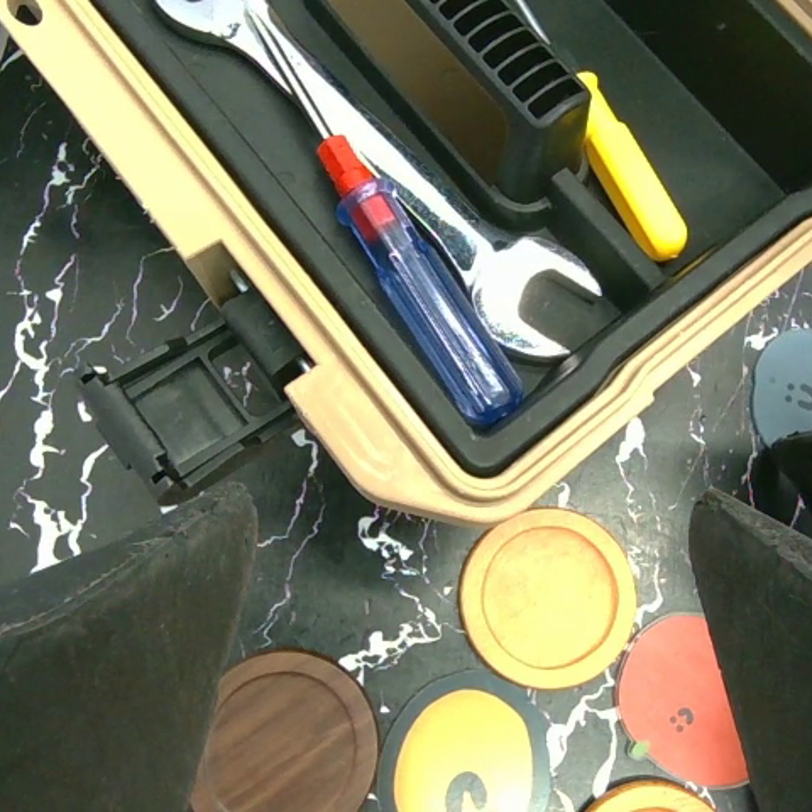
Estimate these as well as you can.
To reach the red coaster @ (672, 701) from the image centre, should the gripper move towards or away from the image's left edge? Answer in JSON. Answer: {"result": "away from"}
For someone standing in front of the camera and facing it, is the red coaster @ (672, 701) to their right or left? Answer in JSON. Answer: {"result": "left"}
